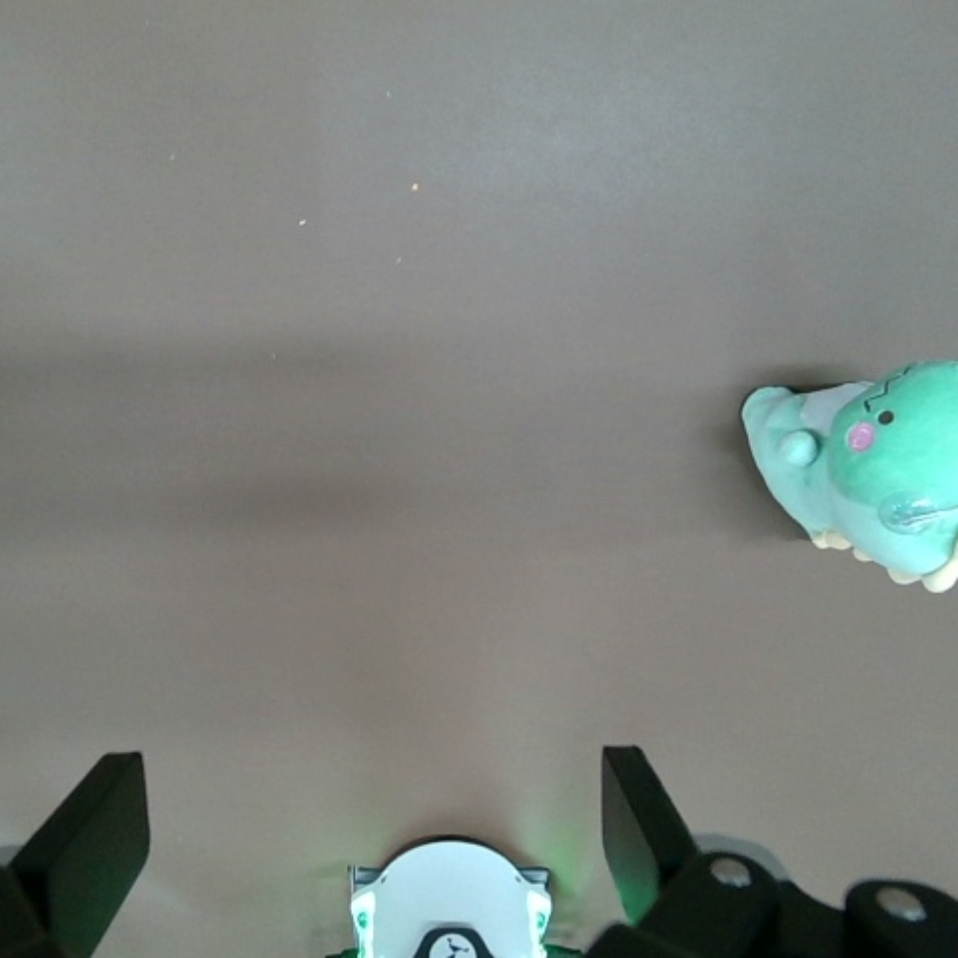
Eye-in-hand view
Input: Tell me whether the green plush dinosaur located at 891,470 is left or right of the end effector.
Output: Right.
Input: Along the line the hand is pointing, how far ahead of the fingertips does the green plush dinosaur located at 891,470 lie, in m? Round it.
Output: 0.26 m.
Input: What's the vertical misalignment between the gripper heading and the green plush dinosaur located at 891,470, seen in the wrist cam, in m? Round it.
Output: 0.04 m up.
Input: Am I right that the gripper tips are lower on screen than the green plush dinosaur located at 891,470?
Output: Yes.
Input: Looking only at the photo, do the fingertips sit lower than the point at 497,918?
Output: No.
